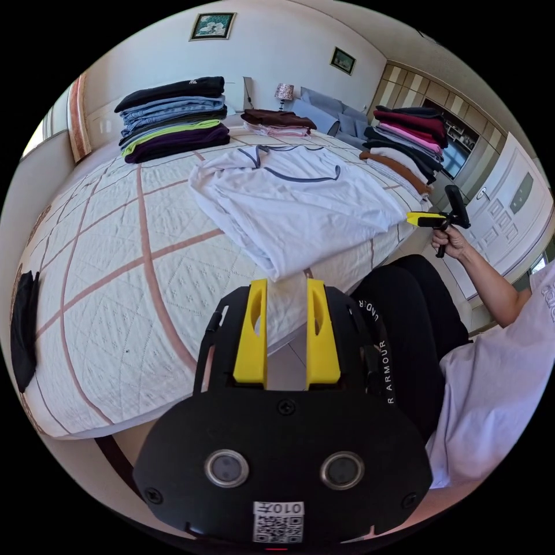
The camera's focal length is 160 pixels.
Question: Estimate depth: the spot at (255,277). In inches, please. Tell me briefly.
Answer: About 8.1in.

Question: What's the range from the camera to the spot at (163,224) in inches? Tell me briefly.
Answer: Roughly 8.2in.

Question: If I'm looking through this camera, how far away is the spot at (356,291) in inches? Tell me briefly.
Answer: Around 14.0in.

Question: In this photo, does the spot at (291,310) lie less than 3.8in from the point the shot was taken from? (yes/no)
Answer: no

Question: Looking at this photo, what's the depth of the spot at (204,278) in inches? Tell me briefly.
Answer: Estimated at 7.3in.

